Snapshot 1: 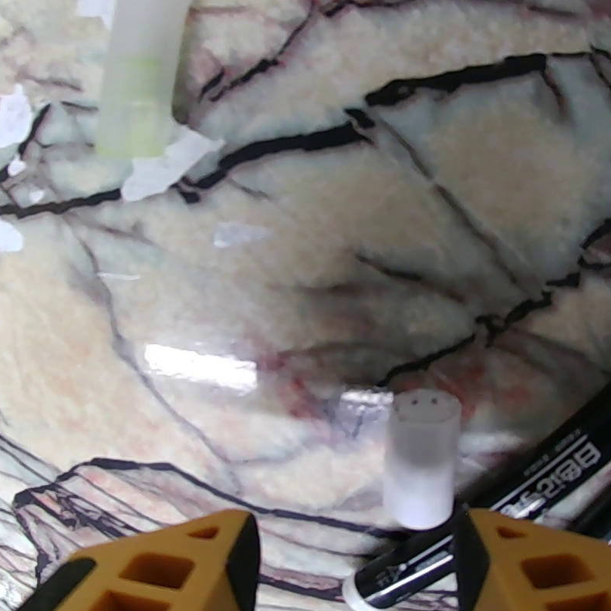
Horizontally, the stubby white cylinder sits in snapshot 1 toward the left.
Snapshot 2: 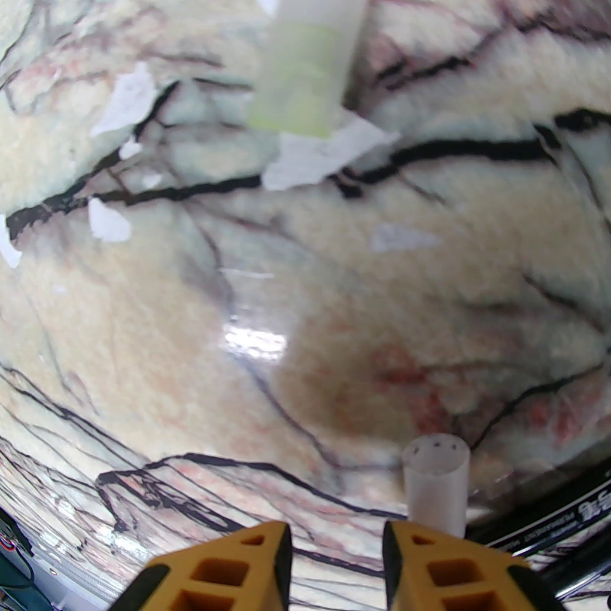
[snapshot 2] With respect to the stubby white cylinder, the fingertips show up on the left side of the frame.
